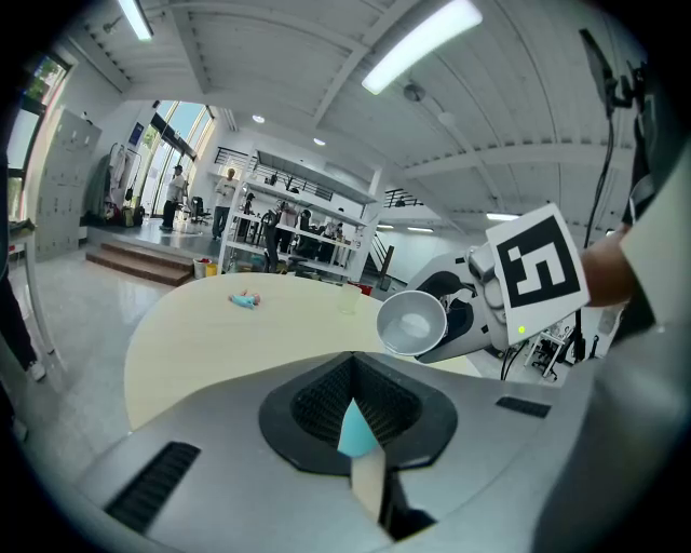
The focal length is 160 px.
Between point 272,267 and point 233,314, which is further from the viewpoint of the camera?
point 272,267

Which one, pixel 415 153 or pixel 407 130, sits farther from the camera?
pixel 415 153

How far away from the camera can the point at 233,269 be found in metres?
1.980

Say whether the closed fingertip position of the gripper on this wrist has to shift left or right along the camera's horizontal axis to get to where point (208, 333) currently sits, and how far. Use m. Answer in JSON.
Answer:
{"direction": "left", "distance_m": 0.293}

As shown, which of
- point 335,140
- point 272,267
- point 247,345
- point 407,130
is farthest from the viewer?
point 335,140

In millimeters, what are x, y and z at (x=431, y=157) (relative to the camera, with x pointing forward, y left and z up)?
(2186, -1367, 1954)

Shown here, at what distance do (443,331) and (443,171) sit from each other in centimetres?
302.6

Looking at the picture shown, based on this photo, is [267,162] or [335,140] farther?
[335,140]

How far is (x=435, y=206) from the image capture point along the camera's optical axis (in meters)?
3.601

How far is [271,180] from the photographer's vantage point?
1840 mm

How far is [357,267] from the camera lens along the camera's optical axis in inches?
111.13

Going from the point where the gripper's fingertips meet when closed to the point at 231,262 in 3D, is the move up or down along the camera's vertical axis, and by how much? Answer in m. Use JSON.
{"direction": "up", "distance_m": 0.208}

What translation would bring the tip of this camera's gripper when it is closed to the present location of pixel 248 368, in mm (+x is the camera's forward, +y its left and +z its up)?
(120, 180, -109)

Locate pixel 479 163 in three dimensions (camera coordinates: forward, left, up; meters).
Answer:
(1.606, -1.796, 1.526)

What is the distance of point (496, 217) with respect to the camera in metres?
2.325

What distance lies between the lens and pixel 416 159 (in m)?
2.411

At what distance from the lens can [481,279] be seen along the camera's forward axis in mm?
131

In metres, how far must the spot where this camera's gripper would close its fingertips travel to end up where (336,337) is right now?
0.342

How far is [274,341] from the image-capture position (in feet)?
1.069

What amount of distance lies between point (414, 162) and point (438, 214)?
5.671 ft

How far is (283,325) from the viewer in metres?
0.398

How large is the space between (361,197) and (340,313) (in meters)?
2.341

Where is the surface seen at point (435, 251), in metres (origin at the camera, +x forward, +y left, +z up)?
(4.883, -2.806, 0.760)

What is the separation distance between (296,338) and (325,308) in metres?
0.244

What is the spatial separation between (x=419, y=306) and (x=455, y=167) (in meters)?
2.887

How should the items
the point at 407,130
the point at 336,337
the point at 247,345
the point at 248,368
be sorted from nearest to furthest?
the point at 248,368 < the point at 247,345 < the point at 336,337 < the point at 407,130

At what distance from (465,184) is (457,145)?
3.451ft
